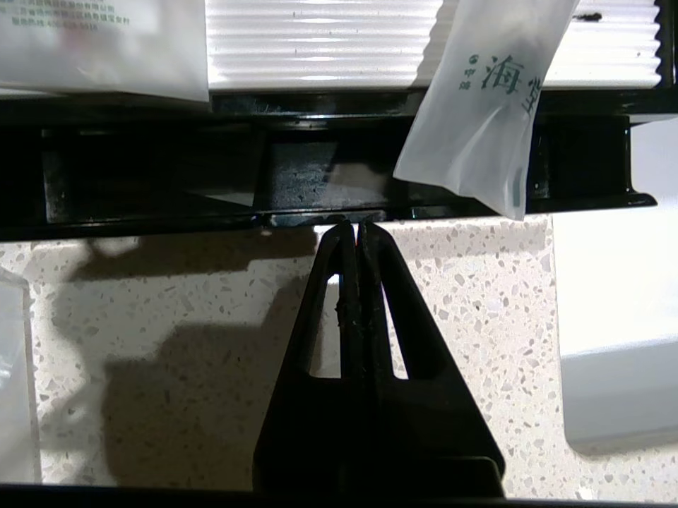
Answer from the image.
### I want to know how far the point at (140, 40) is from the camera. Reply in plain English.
It's 10.7 cm away.

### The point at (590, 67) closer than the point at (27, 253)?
yes

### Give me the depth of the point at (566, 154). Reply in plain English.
16.9 cm from the camera.

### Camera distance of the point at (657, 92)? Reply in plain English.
Roughly 14.1 cm.

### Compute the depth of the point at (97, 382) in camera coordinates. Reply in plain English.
Approximately 17.5 cm.

